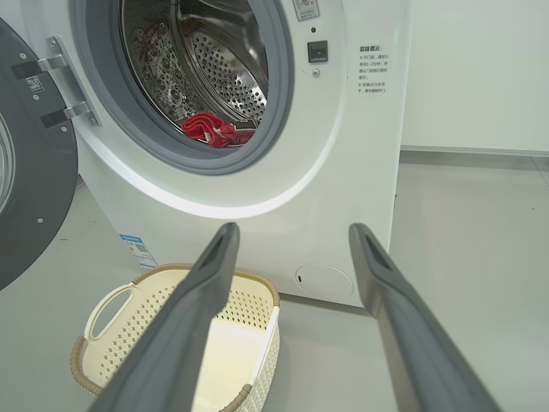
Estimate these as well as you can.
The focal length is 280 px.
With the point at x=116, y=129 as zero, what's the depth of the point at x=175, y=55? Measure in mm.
214
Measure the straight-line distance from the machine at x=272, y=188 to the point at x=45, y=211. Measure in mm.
330
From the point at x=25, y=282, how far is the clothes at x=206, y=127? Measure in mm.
680
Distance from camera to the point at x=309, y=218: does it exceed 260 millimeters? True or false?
True.
